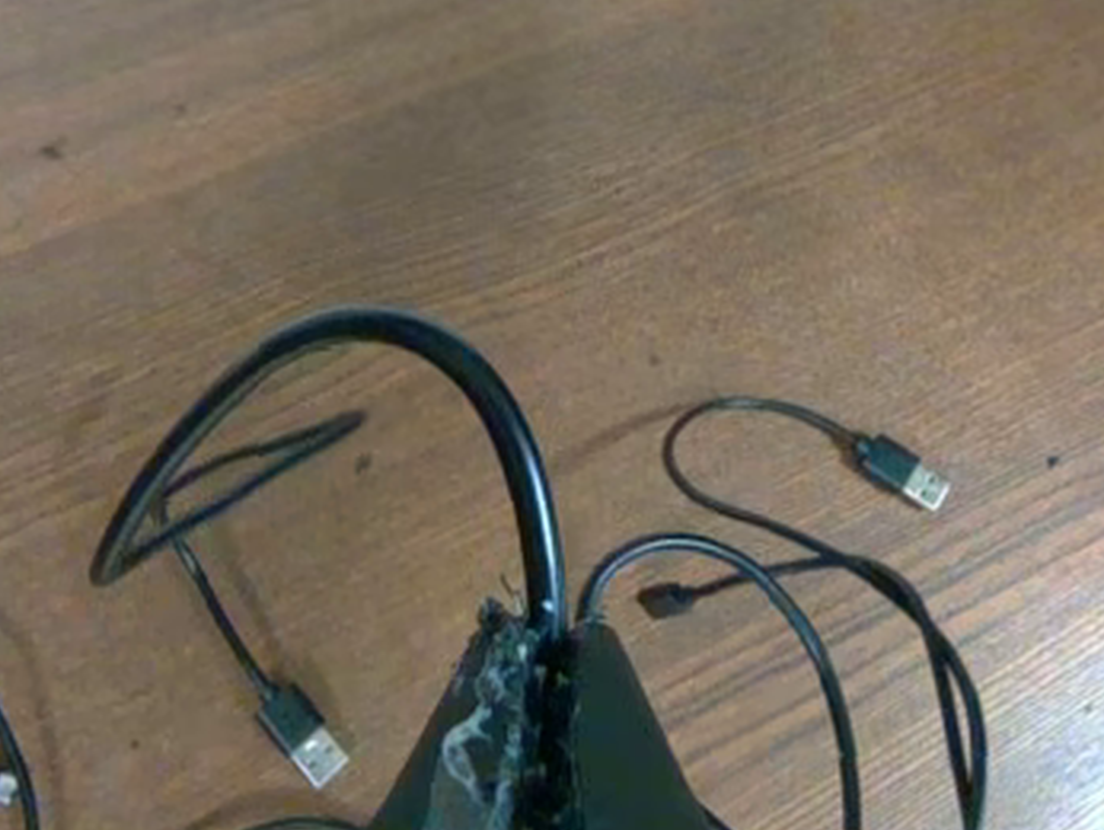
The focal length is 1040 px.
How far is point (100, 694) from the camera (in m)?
0.312
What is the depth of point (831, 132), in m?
0.427
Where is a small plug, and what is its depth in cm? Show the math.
Position in the image: (291, 719)
Endpoints: (271, 692), (334, 777)
Size in pixels = sqrt((334 - 271)^2 + (777 - 692)^2) = 106 px
Physical size ≈ 3.1 cm
Distance from the camera = focal length * physical size / size in pixels = 1040 * 3.1 / 106 = 30.4 cm
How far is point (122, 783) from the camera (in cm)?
30.2
